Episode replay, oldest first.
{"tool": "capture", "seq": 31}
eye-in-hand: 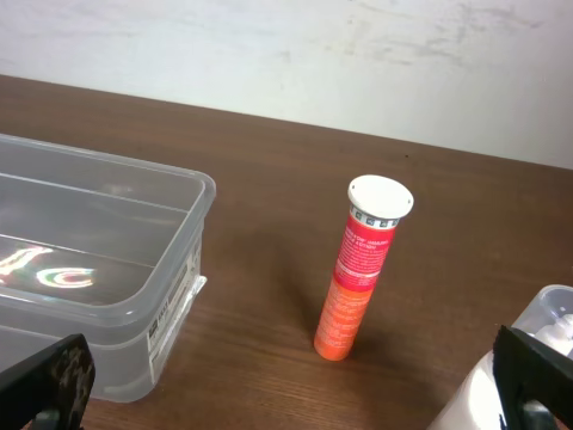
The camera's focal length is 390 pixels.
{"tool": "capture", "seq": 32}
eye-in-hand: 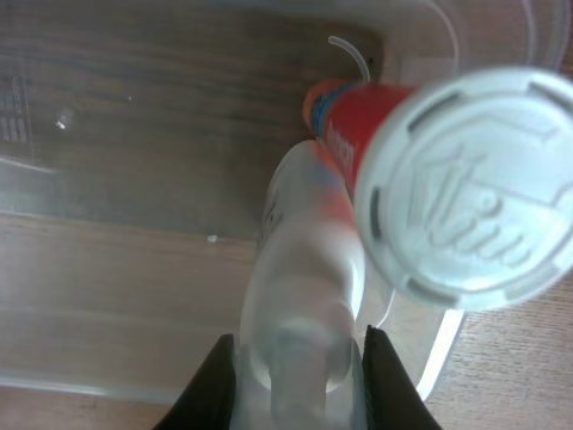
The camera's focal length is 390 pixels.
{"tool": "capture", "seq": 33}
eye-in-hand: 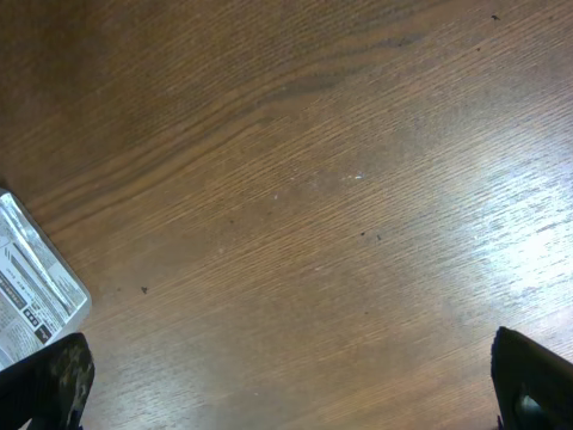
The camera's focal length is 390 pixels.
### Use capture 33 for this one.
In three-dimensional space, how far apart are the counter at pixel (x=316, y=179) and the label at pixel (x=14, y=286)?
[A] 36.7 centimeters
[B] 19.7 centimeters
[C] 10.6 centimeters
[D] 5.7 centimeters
B

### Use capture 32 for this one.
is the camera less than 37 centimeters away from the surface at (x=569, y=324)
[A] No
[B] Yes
B

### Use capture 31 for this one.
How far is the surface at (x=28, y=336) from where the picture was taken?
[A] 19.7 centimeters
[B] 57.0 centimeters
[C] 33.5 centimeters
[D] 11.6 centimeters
A

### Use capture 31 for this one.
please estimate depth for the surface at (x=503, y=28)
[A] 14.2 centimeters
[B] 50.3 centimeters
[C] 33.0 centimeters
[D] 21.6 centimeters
B

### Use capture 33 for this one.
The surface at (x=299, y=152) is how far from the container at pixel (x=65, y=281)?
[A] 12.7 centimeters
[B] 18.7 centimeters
B

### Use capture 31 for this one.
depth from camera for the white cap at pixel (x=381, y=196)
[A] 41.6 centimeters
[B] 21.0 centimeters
B

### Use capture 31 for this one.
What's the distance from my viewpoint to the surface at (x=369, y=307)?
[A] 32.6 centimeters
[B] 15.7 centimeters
A

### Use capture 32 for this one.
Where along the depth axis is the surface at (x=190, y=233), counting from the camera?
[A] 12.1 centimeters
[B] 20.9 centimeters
B

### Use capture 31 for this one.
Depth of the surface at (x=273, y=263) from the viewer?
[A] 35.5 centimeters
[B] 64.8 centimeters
A

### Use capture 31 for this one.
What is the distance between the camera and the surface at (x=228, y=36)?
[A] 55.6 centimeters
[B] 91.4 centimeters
A

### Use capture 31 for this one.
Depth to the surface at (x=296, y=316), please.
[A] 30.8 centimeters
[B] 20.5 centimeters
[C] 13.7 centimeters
A

